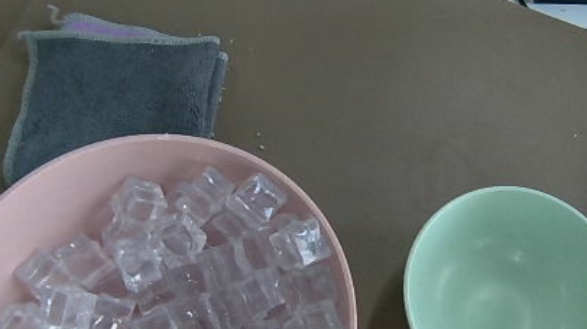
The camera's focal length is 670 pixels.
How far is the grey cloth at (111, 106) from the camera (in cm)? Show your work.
Actual size ≈ 12.5 cm
Endpoints: (22, 105), (215, 109)
Size in pixels = √((215 - 22)² + (109 - 105)²) = 193 px
Distance from the camera = focal length · actual size / size in pixels = 670 · 12.5 / 193 = 43.4 cm
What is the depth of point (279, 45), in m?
0.49
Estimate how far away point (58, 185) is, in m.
0.35
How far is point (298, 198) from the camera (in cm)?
34.8
